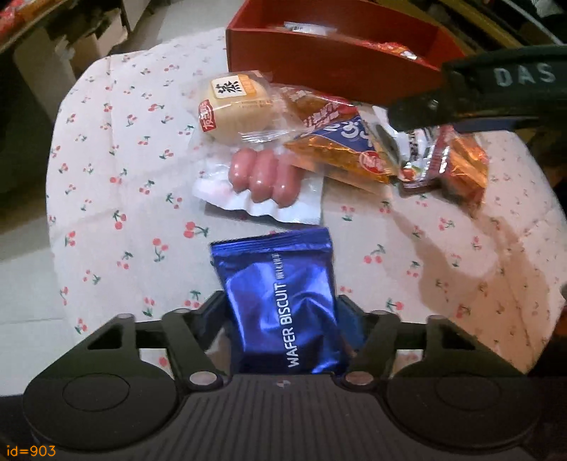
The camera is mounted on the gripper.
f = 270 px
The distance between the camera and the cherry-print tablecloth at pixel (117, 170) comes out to 19.1 cm.
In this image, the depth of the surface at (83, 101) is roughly 20.6 cm.
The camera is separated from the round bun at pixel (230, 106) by 16.8 cm.
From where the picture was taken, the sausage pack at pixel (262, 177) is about 18.1 cm away.
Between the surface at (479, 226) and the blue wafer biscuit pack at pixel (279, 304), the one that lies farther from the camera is the surface at (479, 226).
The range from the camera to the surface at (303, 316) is 13.8 cm.
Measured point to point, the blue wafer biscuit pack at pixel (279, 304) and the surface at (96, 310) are 12.6 cm apart.
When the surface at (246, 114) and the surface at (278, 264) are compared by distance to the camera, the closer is the surface at (278, 264).
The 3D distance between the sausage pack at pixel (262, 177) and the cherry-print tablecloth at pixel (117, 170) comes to 13.0 cm.
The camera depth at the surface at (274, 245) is 15.5 cm.
